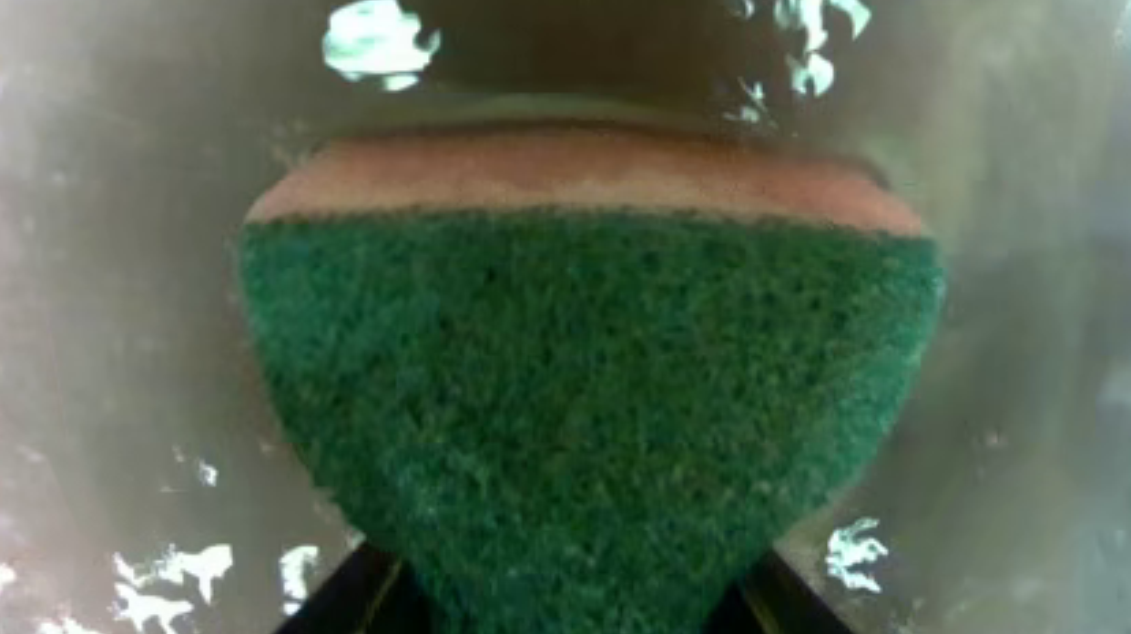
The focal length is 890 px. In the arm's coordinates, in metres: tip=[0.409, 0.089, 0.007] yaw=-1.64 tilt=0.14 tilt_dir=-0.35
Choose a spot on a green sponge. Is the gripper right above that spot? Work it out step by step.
Green sponge: at (585, 373)
Going straight down, the gripper lands at: (561, 556)
Error right in the picture ~ 0.002 m
Error up in the picture ~ 0.029 m
Picture right, in the arm's axes = (cos(yaw), sin(yaw)) = (cos(-1.64), sin(-1.64)) = (-0.069, -0.998)
Picture up, in the arm's axes = (-sin(yaw), cos(yaw)) = (0.998, -0.069)
Move = error right * picture right + error up * picture up = 0.002 * (-0.069, -0.998) + 0.029 * (0.998, -0.069) = (0.029, -0.004) m
Target = tip + move = (0.409, 0.089) + (0.029, -0.004) = (0.438, 0.085) m
Length of the move = sqrt(0.029**2 + (-0.004)**2) = 0.029 m
Lined up (within 0.02 m)? 0.029 >= 0.02, so no
